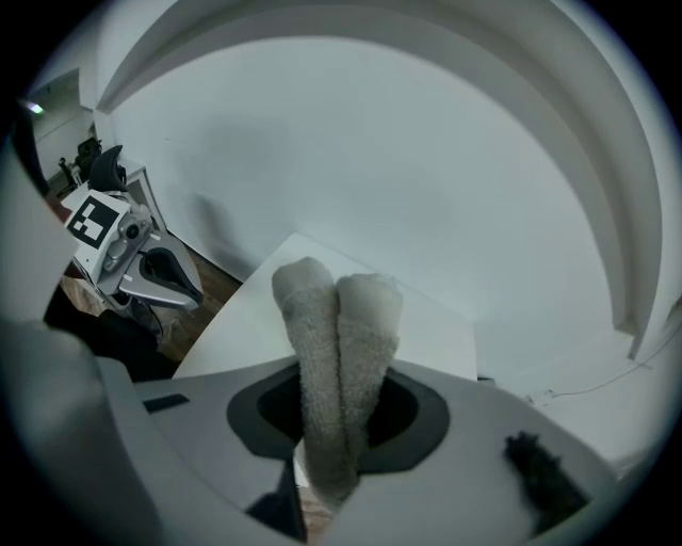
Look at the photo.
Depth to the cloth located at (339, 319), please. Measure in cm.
The cloth located at (339, 319) sits about 8.0 cm away.

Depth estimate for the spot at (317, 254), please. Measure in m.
Looks like 0.514 m.

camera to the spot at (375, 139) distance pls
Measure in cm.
Close to 28.5 cm.

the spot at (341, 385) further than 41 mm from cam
Yes

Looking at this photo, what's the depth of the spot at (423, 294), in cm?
About 53.0 cm from the camera.

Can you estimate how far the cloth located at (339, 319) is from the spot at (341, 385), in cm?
Around 3.3 cm.

